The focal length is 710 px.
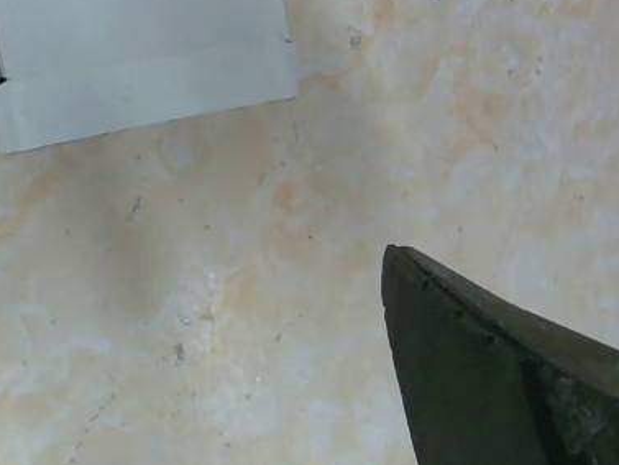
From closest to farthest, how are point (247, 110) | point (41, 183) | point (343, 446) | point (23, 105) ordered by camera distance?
point (23, 105)
point (41, 183)
point (247, 110)
point (343, 446)

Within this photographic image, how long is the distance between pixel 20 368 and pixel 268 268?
11.6 centimetres

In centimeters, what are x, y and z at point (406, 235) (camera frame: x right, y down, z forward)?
(4.6, 0.1, 36.6)

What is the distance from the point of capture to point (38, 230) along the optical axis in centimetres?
26.7

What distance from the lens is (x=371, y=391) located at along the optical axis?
0.355 meters

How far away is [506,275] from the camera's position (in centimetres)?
40.2

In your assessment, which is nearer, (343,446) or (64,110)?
(64,110)

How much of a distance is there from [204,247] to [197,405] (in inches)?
2.63

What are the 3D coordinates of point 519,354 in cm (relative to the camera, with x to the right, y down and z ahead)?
(2.6, 1.5, 9.8)

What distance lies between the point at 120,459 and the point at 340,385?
0.109 metres

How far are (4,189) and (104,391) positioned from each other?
0.091 m

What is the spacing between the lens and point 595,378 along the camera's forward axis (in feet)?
0.293

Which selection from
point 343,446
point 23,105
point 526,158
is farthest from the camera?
point 526,158

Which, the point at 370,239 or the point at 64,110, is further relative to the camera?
the point at 370,239

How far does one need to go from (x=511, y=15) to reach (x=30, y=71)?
27.6 cm

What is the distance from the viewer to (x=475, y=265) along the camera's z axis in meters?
0.390

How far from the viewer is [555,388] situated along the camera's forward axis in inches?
3.50

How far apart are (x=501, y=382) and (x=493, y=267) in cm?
30.2

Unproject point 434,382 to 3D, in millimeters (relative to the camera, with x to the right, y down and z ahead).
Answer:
(20, 25, 127)

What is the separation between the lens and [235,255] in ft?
1.032

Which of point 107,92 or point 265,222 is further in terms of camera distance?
point 265,222

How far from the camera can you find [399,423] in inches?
14.31

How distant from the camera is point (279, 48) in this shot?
11.50 inches
